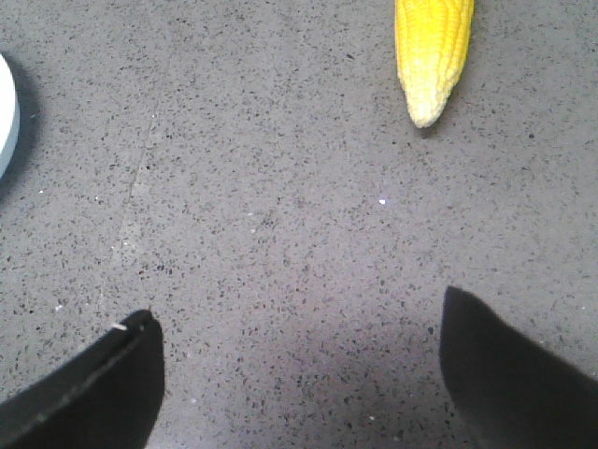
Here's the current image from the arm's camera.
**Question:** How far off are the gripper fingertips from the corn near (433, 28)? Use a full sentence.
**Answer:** From the fingertips, the distance to the corn near (433, 28) comes to 22.6 cm.

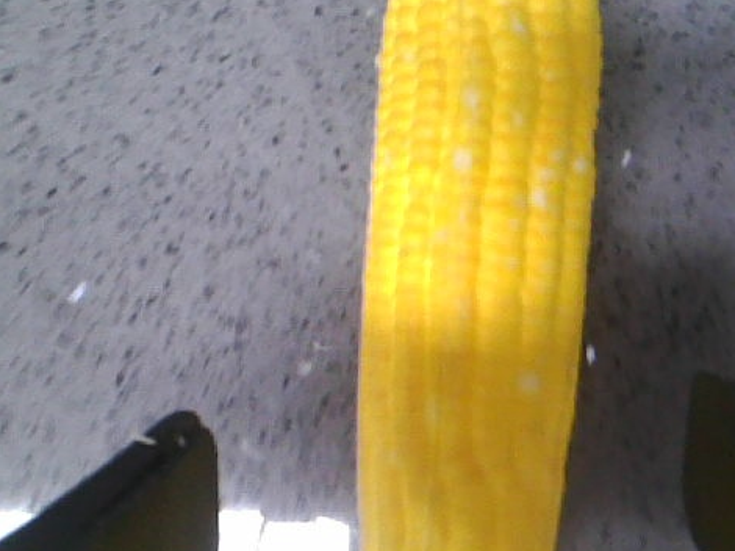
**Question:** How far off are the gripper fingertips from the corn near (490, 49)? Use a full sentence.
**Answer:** From the fingertips, the distance to the corn near (490, 49) comes to 8.3 cm.

